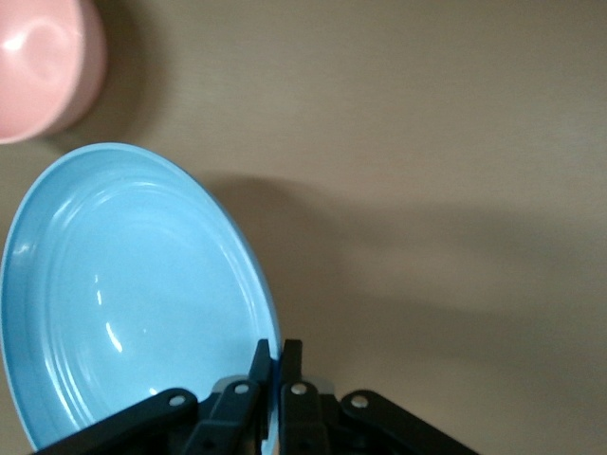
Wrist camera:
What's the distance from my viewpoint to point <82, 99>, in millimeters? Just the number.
237
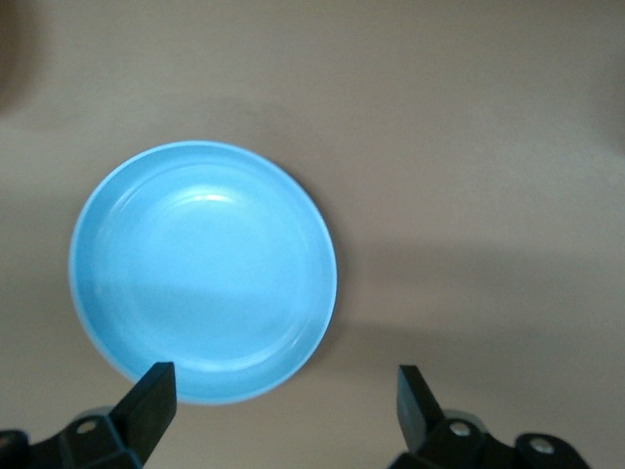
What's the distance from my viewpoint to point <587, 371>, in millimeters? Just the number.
303
